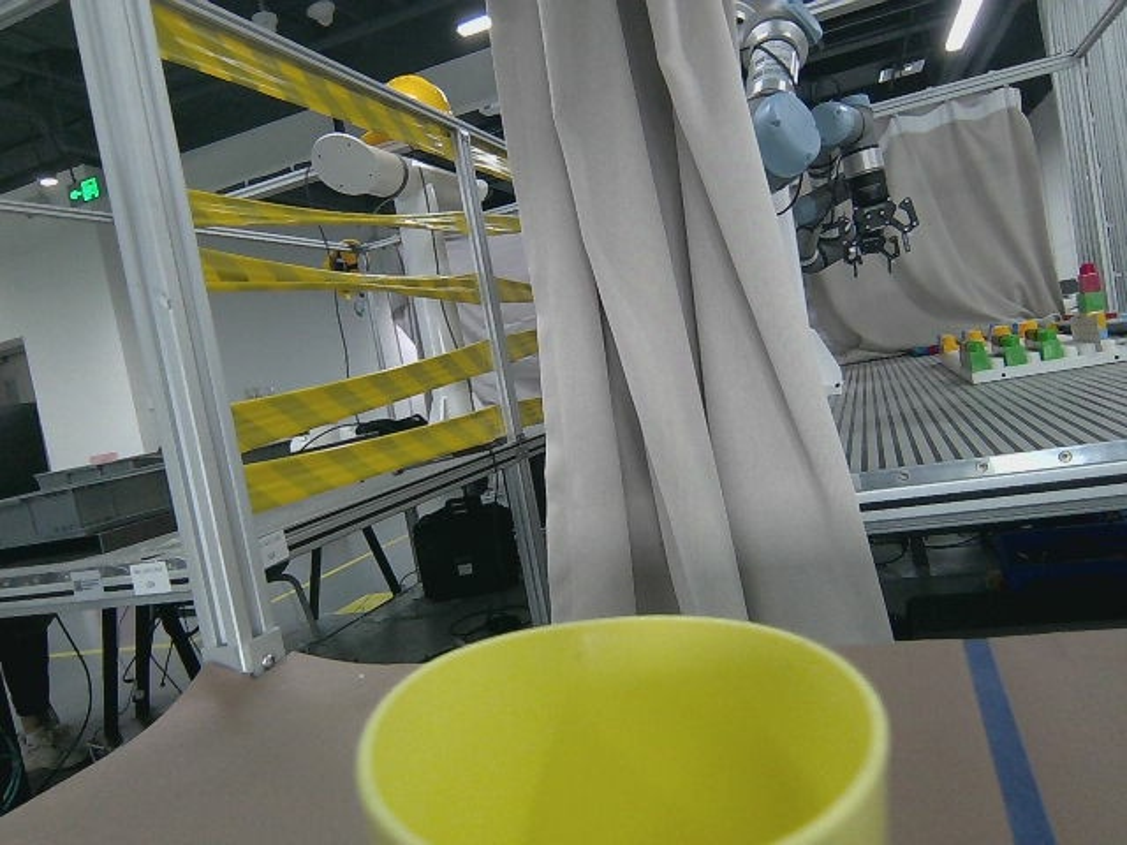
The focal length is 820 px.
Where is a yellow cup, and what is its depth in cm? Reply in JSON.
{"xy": [640, 729], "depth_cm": 16.1}
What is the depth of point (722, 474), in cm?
89.6
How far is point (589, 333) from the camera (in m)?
0.93
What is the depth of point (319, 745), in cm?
37.2
